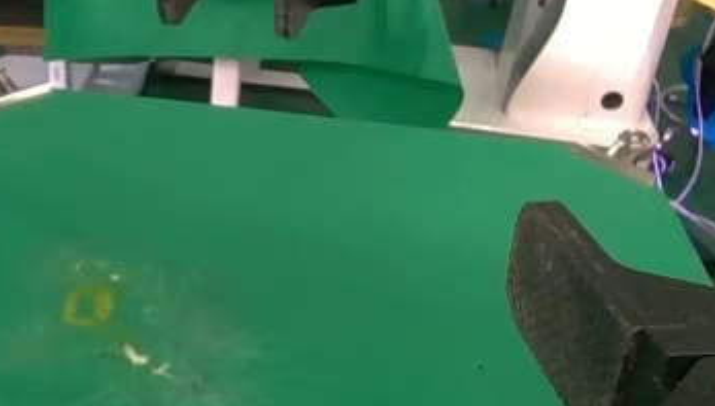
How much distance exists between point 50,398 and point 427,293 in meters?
0.258

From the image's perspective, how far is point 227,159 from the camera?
0.700 metres

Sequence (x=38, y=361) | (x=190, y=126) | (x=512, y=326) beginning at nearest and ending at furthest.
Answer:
(x=38, y=361), (x=512, y=326), (x=190, y=126)

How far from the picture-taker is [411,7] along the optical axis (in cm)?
128.1

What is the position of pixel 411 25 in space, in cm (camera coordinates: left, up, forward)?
(-6.6, 24.3, 126.1)

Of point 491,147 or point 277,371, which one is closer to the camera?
point 277,371

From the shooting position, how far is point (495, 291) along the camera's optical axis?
631mm

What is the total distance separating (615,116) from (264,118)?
112.5 cm

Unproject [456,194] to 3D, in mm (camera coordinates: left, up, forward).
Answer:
(-70, 7, 717)

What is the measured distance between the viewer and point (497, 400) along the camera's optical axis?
21.68 inches

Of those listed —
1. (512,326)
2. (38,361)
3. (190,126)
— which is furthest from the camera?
(190,126)

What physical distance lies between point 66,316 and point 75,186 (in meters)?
0.136

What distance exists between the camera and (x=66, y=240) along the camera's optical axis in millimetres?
587

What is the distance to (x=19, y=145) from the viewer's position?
665mm

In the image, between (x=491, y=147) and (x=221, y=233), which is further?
(x=491, y=147)

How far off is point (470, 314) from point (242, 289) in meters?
0.148

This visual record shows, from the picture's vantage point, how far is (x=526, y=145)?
2.635 ft

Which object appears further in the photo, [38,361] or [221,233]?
[221,233]

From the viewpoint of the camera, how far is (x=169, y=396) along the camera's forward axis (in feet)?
1.639

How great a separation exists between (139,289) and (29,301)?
7.0 centimetres

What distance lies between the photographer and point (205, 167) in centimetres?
68.7

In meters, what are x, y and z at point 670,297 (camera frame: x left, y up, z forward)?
(-0.042, -0.013, 0.137)

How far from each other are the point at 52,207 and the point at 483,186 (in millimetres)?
333
